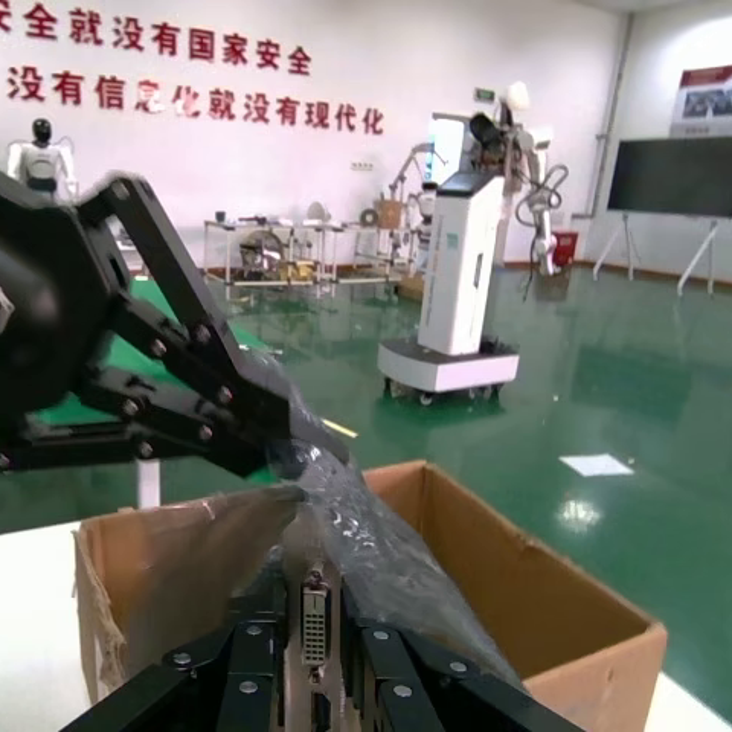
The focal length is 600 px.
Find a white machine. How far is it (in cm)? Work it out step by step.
Position in the image: (450, 357)
Opposite edges: (434, 202), (450, 390)
Apparent size = √((450 − 434)² + (390 − 202)²) = 189 px
Actual size ≈ 96.2 cm
Distance from the camera = focal length × actual size / apparent size = 600 × 96.2 / 189 = 305.4 cm
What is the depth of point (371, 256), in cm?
605.2
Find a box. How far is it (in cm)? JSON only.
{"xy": [603, 679], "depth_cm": 33.1}
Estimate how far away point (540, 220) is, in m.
2.97
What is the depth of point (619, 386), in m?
3.50
